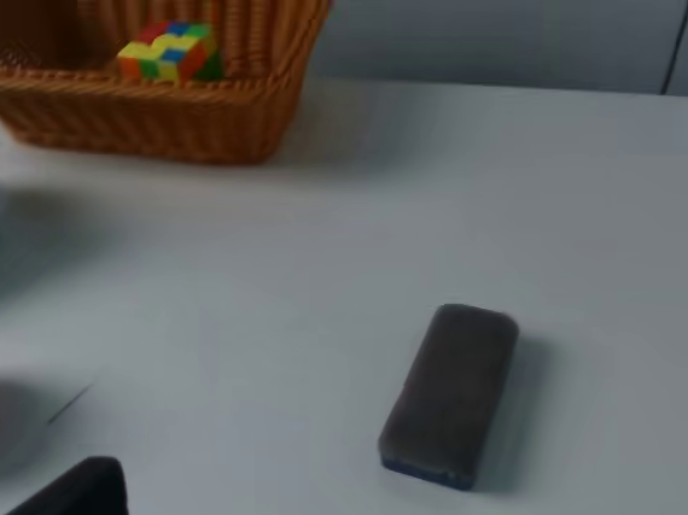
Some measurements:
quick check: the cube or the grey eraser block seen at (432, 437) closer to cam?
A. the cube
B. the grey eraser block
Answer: B
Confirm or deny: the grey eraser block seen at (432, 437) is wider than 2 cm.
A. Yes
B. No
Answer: A
